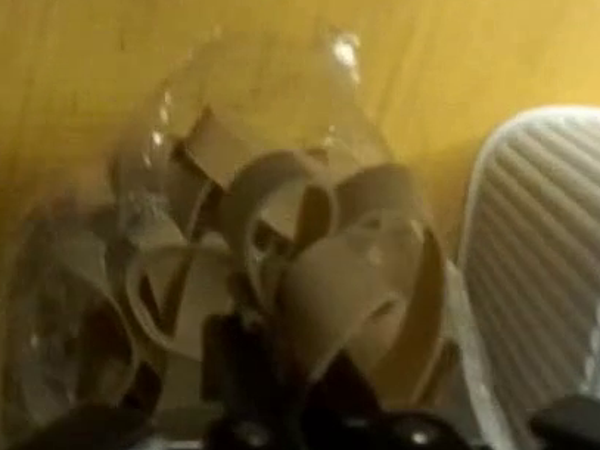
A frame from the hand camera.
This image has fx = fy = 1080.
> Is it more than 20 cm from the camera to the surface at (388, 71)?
yes
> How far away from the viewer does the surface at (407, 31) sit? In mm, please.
395
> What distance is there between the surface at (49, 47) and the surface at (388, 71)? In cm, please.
12.5
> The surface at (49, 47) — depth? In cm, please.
40.2
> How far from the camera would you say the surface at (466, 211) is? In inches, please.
15.5
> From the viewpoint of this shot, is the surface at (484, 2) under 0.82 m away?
yes
